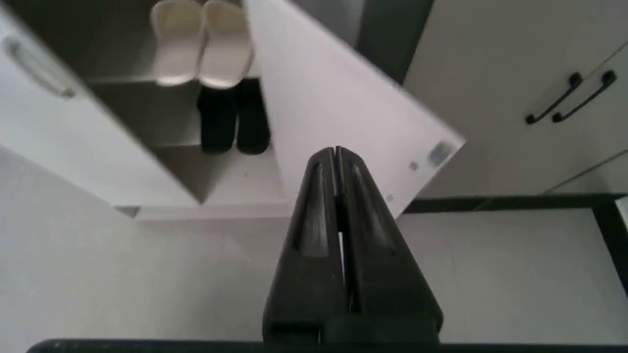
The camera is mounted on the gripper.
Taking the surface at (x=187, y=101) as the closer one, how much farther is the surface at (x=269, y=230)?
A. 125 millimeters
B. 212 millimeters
B. 212 millimeters
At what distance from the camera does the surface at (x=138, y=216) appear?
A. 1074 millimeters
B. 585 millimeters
A. 1074 millimeters
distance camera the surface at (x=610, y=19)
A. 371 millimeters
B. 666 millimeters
A. 371 millimeters
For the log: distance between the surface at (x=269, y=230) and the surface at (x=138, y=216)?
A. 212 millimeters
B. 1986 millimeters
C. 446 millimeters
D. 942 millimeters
C. 446 millimeters
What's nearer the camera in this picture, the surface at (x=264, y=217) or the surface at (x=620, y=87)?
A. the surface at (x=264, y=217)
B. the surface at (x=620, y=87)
B. the surface at (x=620, y=87)
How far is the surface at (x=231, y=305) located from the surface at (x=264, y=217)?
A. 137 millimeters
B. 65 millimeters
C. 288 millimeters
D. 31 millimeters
C. 288 millimeters
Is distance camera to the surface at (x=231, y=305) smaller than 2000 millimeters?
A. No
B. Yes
B. Yes
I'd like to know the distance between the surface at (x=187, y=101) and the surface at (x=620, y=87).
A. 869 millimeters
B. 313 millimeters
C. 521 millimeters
A. 869 millimeters
